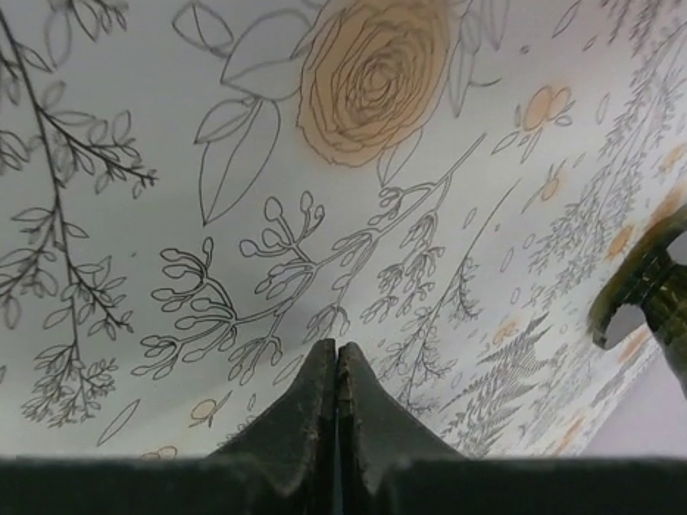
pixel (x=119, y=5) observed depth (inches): 3.1
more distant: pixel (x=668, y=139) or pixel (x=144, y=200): pixel (x=668, y=139)
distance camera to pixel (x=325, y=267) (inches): 5.6
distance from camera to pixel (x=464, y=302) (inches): 8.1
